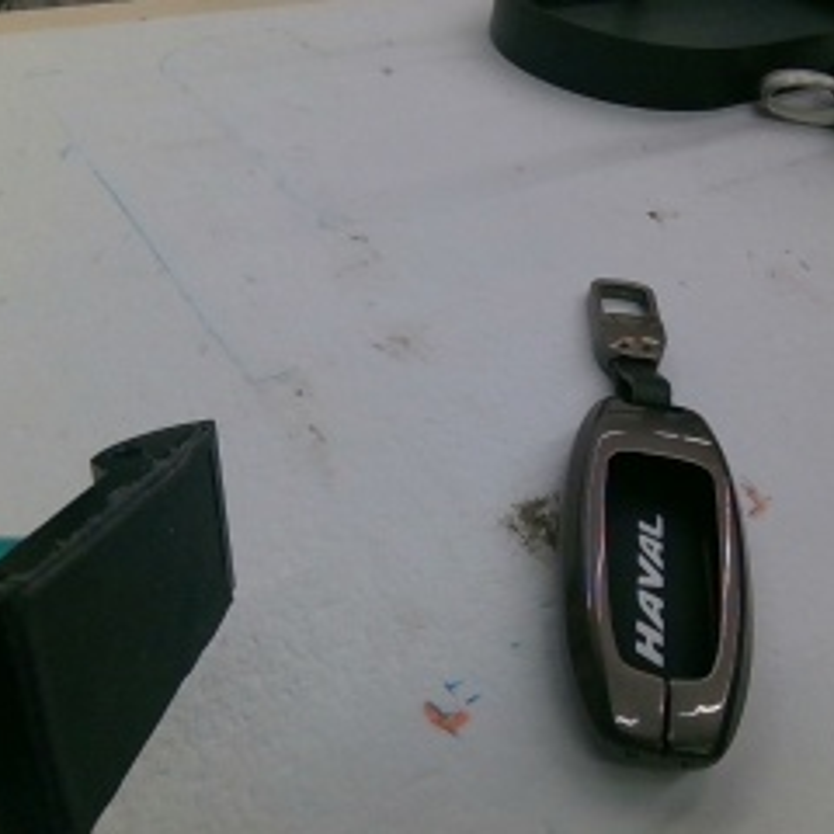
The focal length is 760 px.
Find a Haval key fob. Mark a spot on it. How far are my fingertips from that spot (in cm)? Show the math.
Where the fingertips would meet: pixel (558, 467), depth ~ 11.4 cm
Haval key fob: pixel (648, 516), depth ~ 17.8 cm
Forward = object depth - fingertip depth = 17.8 - 11.4 = 6.4 cm
Right of the fingertips ~ 2.7 cm
Down from the fingertips ~ 1.6 cm
Distance = sqrt(forward**2 + right**2 + down**2) = sqrt(6.4**2 + 2.7**2 + 1.6**2) = 7.1 cm
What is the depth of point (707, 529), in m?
0.175
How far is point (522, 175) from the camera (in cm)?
30.6
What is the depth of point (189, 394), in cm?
20.1
